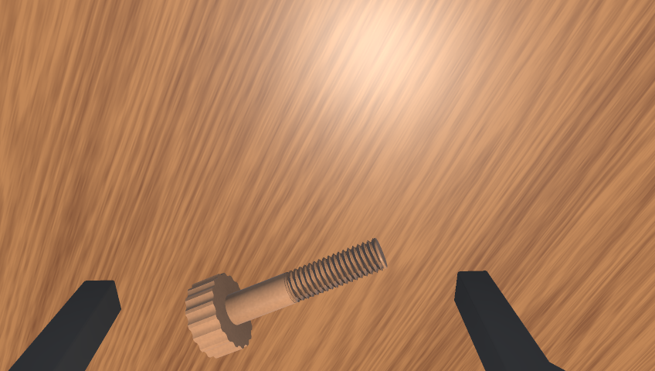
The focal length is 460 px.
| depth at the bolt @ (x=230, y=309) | 13.7 centimeters |
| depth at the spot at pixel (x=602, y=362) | 16.9 centimeters |
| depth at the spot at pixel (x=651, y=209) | 14.3 centimeters |
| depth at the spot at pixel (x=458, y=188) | 13.9 centimeters |
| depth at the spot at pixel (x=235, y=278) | 15.2 centimeters |
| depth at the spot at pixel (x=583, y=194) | 14.1 centimeters |
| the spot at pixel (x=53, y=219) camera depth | 14.2 centimeters |
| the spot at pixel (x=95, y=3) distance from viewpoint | 11.7 centimeters |
